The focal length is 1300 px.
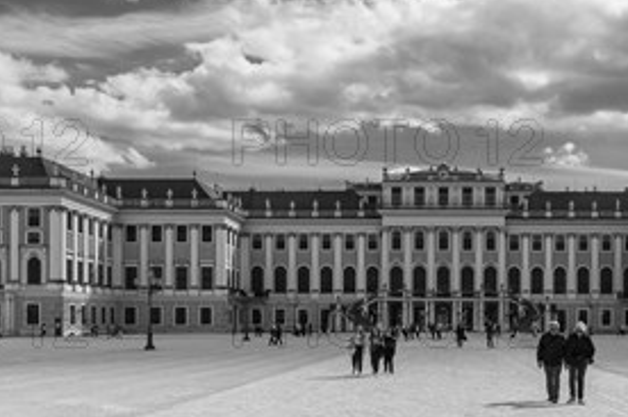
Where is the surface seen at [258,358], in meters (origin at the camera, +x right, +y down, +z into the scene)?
(-2.20, 6.02, 52.51)

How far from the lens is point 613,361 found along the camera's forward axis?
49828 millimetres

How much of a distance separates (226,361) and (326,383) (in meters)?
16.9

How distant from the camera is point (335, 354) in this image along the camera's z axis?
5726 cm

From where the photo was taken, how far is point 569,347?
25.3 m

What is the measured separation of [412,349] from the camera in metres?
65.9

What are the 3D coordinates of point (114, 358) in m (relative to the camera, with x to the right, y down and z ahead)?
(-7.76, 5.91, 52.11)

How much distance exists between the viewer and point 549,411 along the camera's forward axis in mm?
23558

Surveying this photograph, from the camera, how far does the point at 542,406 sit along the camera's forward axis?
2470 centimetres

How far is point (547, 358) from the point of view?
83.5 ft

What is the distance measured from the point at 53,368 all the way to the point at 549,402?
2199cm

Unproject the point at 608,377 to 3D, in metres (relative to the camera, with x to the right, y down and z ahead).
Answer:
(8.44, 4.85, 36.60)

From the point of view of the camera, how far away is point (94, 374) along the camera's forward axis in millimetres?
38300

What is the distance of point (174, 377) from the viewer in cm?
3687
